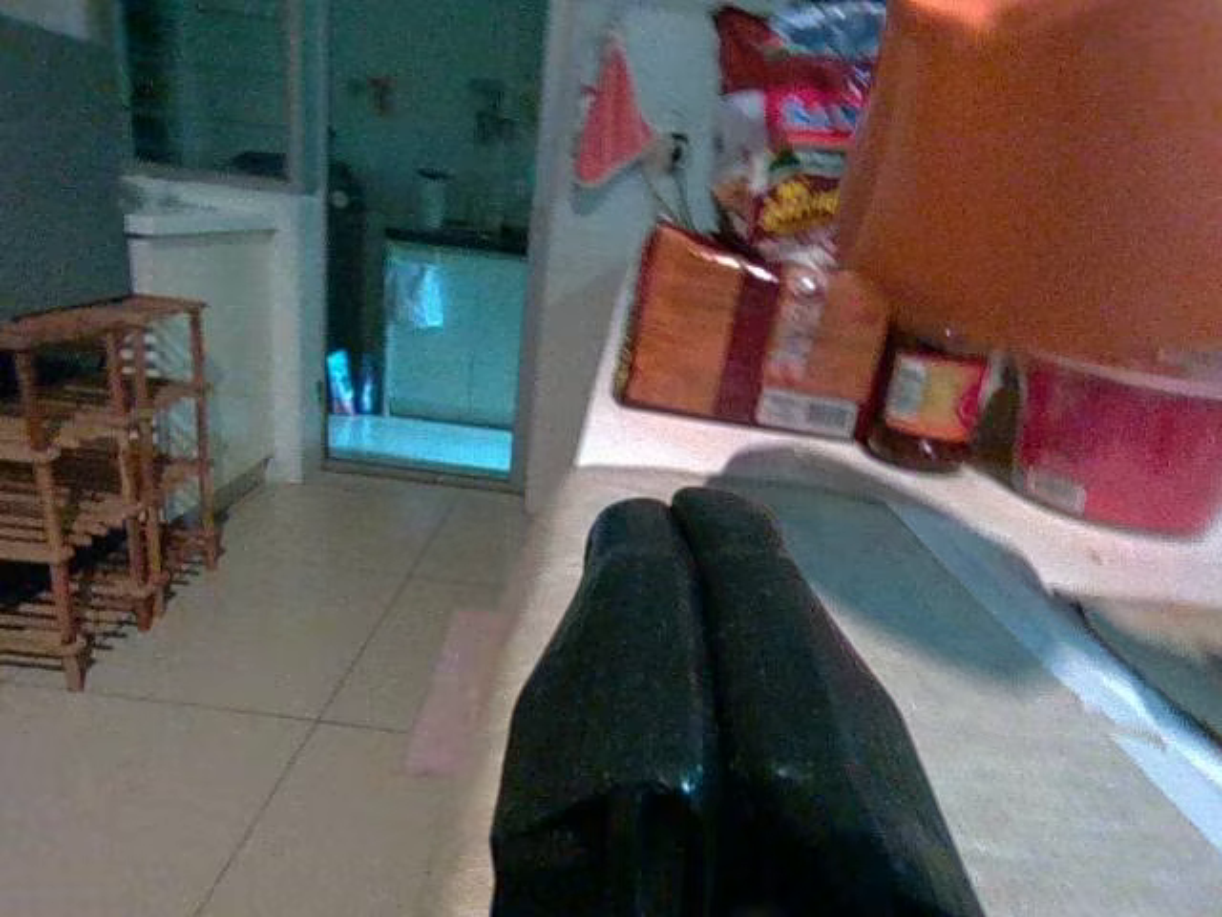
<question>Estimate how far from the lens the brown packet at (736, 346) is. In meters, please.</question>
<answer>0.512</answer>
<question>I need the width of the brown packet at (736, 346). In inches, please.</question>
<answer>4.0</answer>
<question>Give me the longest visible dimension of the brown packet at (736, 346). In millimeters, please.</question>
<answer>162</answer>
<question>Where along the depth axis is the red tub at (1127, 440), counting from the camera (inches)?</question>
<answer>16.1</answer>
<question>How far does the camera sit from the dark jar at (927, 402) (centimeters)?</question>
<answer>46.8</answer>
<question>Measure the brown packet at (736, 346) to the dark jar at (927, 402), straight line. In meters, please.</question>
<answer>0.124</answer>
